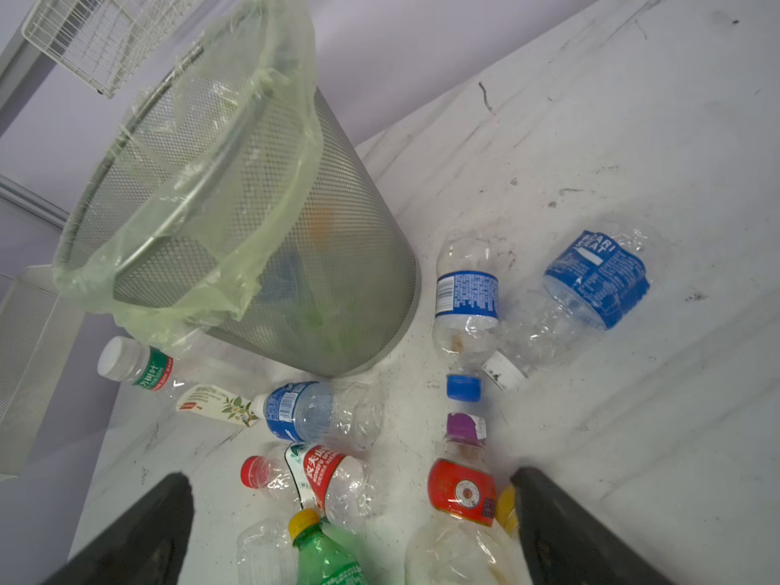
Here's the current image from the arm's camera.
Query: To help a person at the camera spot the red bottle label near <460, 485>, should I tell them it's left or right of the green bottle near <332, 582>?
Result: Right
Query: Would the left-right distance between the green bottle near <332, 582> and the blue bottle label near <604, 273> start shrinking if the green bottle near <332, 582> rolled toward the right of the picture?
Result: Yes
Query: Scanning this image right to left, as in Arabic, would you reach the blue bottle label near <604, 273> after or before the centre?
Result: Before
